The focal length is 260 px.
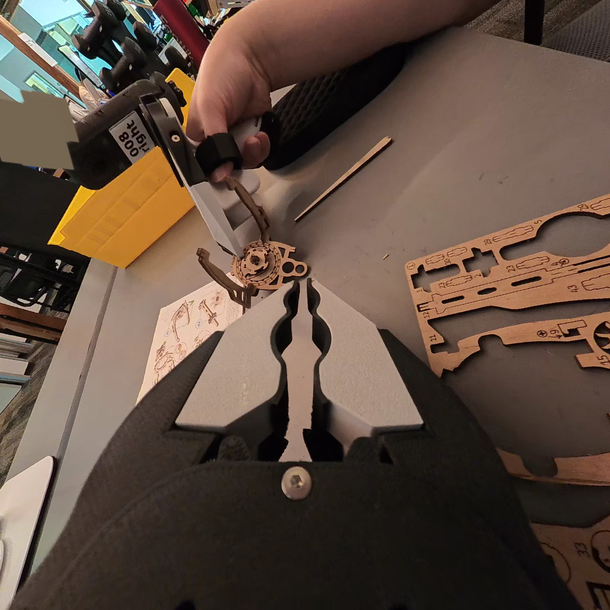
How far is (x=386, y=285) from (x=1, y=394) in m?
4.67

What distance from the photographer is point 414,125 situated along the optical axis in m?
0.21

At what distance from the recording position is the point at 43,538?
25.6 centimetres

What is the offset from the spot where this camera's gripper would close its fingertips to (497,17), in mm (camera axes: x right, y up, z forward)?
(887, 1307, 1024)

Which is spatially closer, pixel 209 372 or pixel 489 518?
pixel 489 518

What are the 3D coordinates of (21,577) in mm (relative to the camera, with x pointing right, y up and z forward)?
(-280, -269, 252)

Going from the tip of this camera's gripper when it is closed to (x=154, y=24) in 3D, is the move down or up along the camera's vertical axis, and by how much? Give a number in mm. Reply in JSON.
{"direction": "up", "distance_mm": 2345}

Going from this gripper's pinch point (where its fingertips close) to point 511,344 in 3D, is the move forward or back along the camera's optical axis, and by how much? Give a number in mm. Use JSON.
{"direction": "back", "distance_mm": 37}

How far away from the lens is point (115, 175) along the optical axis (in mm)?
248

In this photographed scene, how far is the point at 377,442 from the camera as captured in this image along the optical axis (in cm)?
6.2

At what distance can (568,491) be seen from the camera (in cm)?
9.1

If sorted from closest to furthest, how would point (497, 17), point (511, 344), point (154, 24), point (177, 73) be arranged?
point (511, 344), point (177, 73), point (497, 17), point (154, 24)

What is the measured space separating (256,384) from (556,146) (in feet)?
0.66

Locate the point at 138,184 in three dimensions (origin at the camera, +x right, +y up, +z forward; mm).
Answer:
(-232, 167, 355)

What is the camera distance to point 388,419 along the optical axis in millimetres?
66

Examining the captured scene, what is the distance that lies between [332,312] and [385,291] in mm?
72

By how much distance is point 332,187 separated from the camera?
0.23 metres

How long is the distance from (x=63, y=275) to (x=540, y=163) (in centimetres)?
220.6

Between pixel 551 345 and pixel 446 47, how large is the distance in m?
0.28

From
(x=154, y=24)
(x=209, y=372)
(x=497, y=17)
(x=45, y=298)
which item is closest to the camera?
(x=209, y=372)

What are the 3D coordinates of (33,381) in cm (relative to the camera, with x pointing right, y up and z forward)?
(-310.5, -87.3, 292.4)

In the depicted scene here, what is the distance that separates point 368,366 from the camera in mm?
80

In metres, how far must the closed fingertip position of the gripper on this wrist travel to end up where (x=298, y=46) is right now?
0.24

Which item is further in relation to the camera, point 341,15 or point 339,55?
point 339,55

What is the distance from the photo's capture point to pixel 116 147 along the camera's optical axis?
23.3 cm

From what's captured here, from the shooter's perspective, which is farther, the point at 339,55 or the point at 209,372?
the point at 339,55

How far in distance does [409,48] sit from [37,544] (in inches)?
24.74
